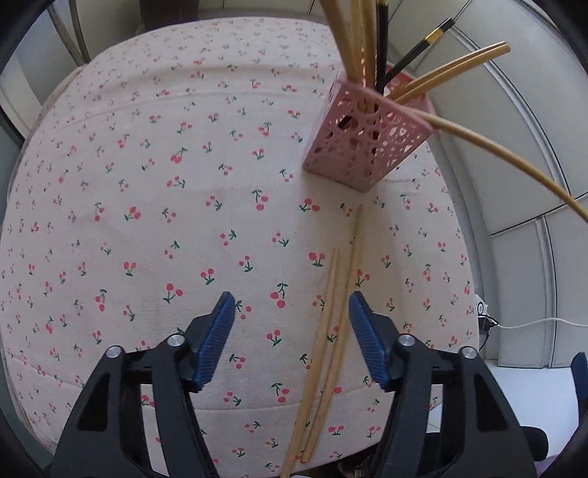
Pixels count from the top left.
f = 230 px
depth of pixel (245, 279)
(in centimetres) roughly 16.2 centimetres
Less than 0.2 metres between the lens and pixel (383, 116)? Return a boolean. true
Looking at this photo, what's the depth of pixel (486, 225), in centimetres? roughly 51.5 centimetres
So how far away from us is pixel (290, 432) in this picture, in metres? roughly 0.136 metres
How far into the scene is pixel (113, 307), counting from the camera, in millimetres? roughly 131 millimetres
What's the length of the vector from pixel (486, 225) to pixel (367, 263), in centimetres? roughly 63.0 centimetres
